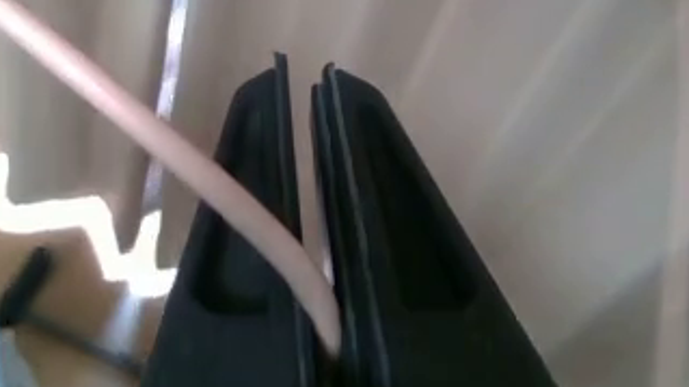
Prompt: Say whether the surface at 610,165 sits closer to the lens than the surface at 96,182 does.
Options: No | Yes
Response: Yes

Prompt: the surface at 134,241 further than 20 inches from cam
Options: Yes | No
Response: Yes

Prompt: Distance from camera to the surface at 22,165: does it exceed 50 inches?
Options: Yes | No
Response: No

